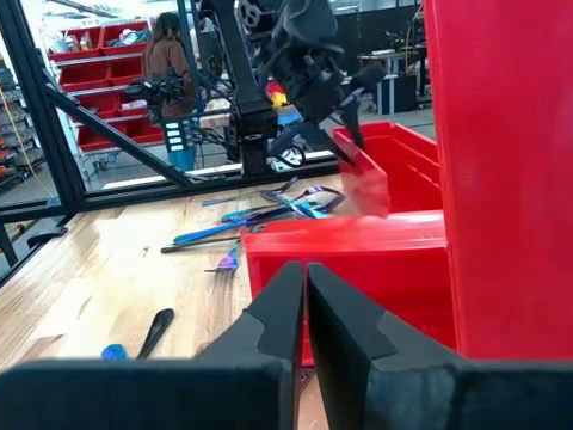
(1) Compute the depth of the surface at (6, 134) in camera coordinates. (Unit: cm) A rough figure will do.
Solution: 392
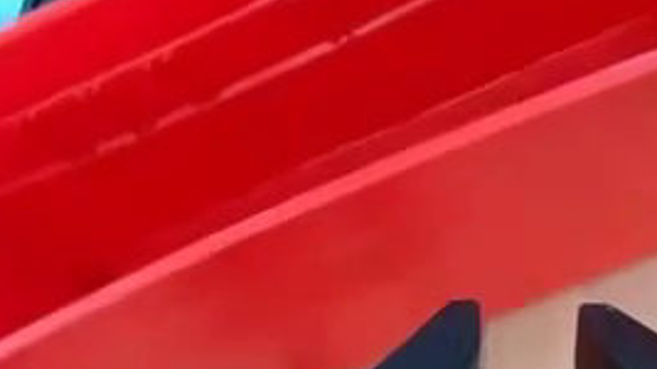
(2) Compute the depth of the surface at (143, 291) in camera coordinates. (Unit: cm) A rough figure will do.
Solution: 17
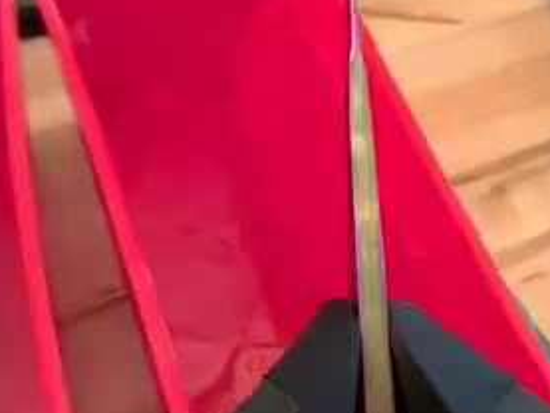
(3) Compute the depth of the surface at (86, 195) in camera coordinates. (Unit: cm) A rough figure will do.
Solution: 27
